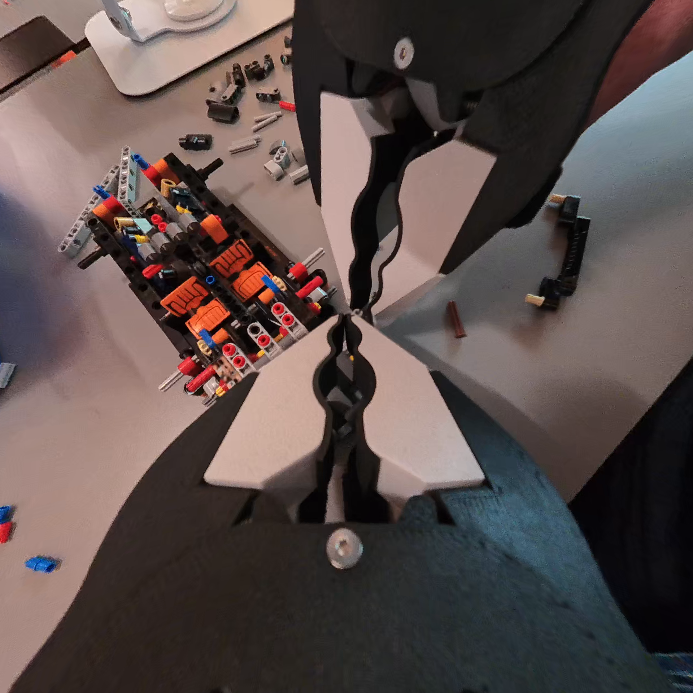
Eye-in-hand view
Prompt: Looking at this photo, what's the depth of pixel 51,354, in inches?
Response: ~7.9 in

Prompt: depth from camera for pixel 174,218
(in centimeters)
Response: ~18.0 cm

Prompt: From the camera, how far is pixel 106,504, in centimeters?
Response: ~16.7 cm

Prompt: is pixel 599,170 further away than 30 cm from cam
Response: nope

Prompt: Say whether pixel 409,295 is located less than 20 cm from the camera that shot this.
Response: yep

